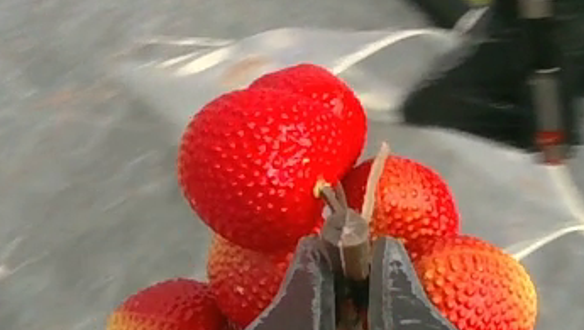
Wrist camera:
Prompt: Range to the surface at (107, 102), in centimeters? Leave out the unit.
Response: 51.5

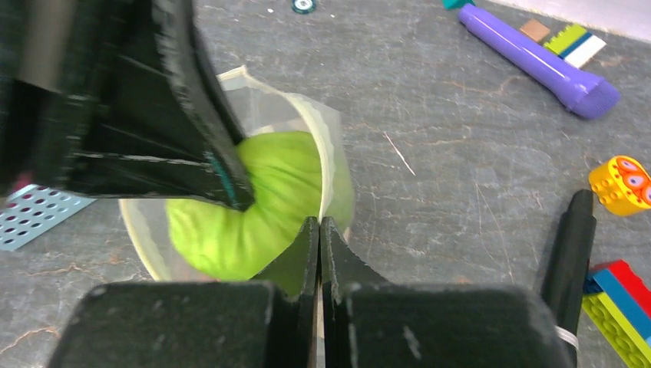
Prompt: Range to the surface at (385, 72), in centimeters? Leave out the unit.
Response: 46.4

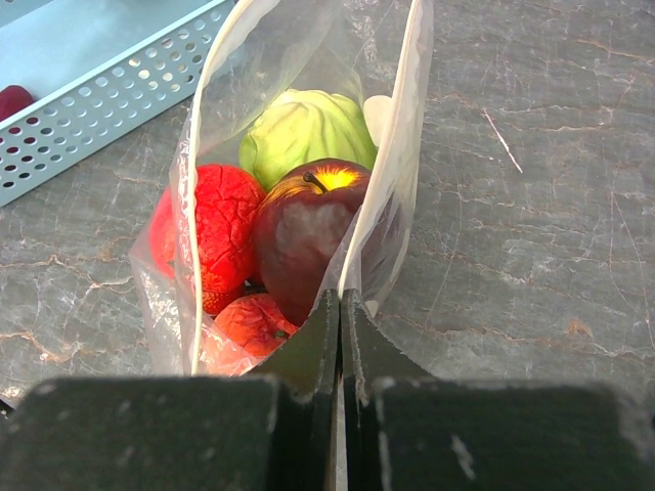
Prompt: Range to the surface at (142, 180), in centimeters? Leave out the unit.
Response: 40.0

